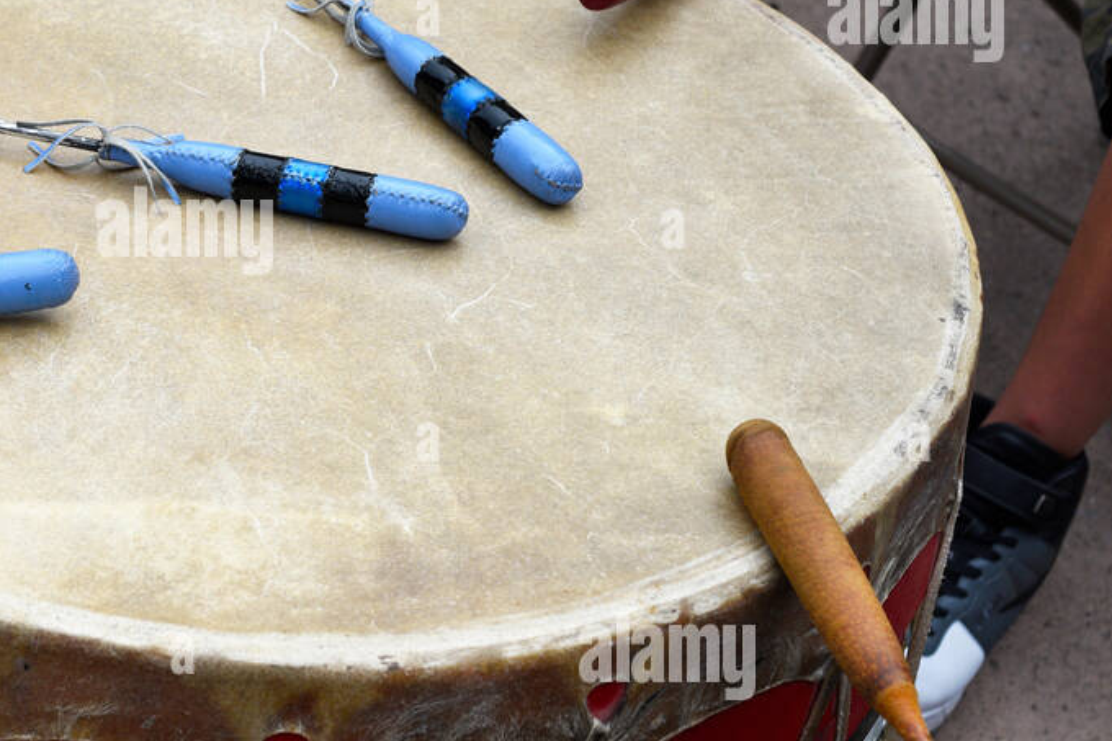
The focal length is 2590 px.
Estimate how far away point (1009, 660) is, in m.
1.88
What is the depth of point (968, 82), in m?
2.44
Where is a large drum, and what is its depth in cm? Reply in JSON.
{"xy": [254, 445], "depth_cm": 117.4}
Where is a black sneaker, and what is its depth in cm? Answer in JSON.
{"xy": [993, 552], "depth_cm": 183.3}
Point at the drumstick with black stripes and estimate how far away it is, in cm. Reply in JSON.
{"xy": [43, 138], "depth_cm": 132.1}
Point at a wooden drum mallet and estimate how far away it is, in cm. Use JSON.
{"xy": [834, 589], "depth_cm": 110.8}
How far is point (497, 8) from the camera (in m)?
1.45
